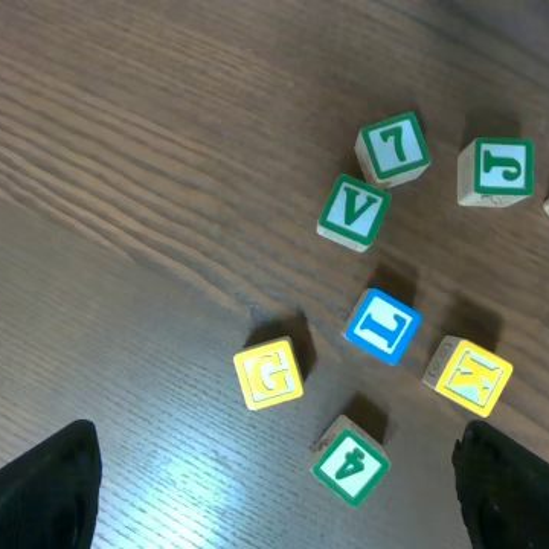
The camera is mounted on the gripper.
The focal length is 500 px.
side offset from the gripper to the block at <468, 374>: right: 9.9 cm
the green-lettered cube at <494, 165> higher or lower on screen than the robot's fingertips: higher
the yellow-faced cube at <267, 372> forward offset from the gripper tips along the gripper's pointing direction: 13.6 cm
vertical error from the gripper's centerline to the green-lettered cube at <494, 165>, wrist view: up: 1.1 cm
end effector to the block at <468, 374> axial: 13.1 cm
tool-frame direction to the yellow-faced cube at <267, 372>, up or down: down
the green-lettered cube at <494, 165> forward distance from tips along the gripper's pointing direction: 18.3 cm
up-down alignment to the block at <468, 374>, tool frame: down: 8.2 cm
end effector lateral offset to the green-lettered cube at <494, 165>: right: 11.5 cm
